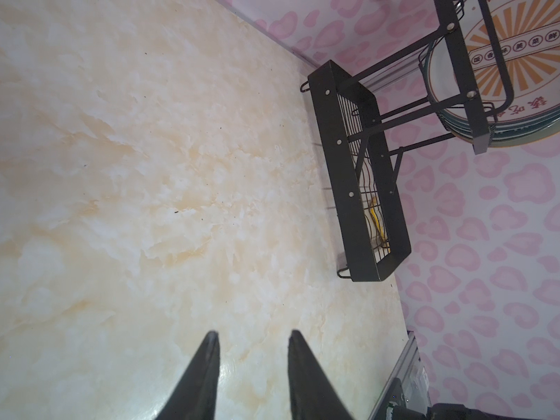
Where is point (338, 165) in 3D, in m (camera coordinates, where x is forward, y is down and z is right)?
(0.463, -0.080, 0.108)

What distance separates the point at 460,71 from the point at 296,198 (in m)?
0.280

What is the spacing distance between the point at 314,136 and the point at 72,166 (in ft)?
1.415

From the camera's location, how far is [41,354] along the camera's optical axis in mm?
144

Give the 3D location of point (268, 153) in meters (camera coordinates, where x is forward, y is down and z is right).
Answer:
(0.384, -0.086, -0.021)

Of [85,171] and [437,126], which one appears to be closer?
[85,171]

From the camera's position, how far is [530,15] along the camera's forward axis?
36.0cm

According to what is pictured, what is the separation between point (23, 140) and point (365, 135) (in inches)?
17.68

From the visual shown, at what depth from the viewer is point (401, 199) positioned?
782 mm

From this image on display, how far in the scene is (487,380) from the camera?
69.2 centimetres

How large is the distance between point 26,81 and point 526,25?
584 millimetres

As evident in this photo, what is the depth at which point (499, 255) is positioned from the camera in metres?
0.664

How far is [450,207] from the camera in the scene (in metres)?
0.716

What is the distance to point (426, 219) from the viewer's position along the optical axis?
0.751 meters

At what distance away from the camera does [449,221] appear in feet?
2.360

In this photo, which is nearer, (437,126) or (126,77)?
(126,77)

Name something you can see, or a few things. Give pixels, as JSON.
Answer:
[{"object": "black wire dish rack", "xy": [339, 160]}]
